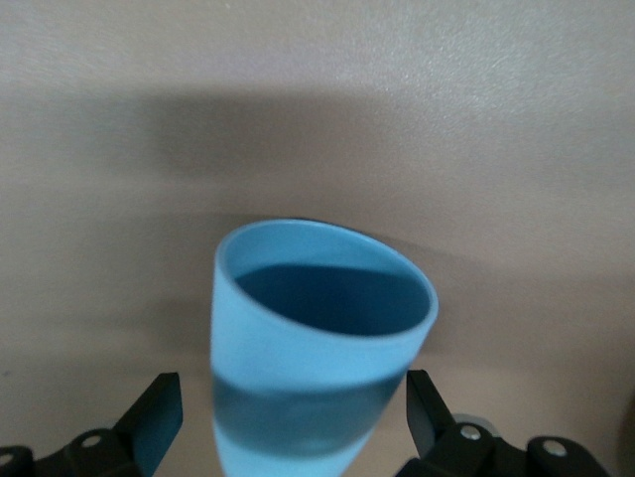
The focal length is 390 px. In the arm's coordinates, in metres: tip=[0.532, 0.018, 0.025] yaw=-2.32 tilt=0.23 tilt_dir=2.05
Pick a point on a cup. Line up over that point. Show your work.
Cup: pixel (324, 313)
Spot straight below the gripper: (294, 380)
Offset right in the picture ~ 0.012 m
Offset up in the picture ~ 0.026 m
Picture right, in the arm's axes = (cos(yaw), sin(yaw)) = (cos(-2.32), sin(-2.32)) = (-0.681, -0.732)
Picture up, in the arm's axes = (-sin(yaw), cos(yaw)) = (0.732, -0.681)
Move = offset right * picture right + offset up * picture up = 0.012 * (-0.681, -0.732) + 0.026 * (0.732, -0.681) = (0.011, -0.026) m
Target = tip + move = (0.532, 0.018) + (0.011, -0.026) = (0.543, -0.008) m
Distance to move = sqrt(0.011**2 + (-0.026)**2) = 0.028 m
Lined up to begin with (within 0.02 m)? 0.028 >= 0.02, so no
